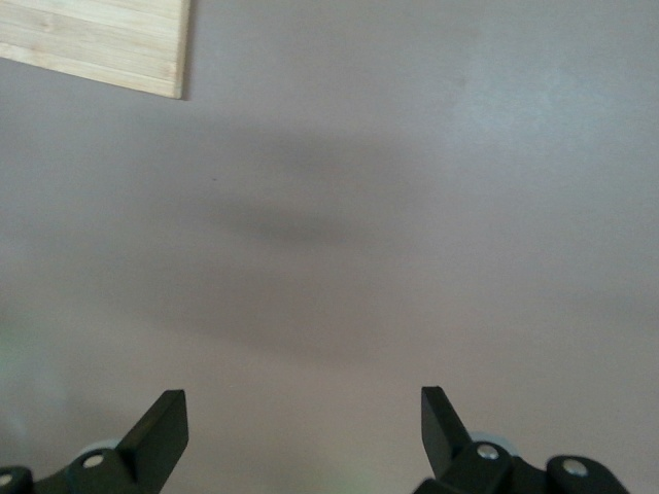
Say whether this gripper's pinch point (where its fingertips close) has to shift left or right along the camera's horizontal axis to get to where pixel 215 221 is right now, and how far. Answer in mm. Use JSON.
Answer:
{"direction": "left", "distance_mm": 143}

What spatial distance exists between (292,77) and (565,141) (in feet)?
1.012

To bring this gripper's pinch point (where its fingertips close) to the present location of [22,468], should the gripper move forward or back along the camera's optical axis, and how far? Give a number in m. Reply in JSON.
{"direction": "back", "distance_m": 0.063}

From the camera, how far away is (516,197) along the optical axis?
450 millimetres

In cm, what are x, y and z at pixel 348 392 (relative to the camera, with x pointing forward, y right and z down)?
(56.4, 2.4, 20.4)

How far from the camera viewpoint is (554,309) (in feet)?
1.568

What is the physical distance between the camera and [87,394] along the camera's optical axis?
0.662 metres

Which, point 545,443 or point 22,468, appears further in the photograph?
point 545,443

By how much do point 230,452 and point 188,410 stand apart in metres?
0.096

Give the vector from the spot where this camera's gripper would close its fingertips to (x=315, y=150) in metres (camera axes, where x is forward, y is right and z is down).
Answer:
(0.312, -0.009, -0.177)

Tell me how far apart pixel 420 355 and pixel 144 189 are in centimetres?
43.0

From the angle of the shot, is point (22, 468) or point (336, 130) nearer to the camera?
point (22, 468)

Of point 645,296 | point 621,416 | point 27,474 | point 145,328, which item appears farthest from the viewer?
point 145,328

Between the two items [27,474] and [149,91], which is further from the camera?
[149,91]

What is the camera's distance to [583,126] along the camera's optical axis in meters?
0.417

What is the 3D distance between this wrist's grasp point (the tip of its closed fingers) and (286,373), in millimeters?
431

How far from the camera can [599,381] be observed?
1.619 feet

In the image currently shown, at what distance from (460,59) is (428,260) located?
0.748ft

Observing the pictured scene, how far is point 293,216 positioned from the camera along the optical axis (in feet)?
1.655

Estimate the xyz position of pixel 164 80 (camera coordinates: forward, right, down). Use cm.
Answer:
(46.9, -19.9, -19.9)

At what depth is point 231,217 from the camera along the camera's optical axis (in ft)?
1.709

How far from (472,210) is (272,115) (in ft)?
0.853

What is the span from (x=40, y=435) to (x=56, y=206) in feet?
1.464

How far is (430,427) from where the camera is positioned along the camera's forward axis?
0.135 meters

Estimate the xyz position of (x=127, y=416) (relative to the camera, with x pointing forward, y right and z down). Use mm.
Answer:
(659, -342, 280)

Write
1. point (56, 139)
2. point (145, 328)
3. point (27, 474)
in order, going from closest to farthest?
point (27, 474), point (56, 139), point (145, 328)

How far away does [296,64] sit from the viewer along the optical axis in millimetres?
452
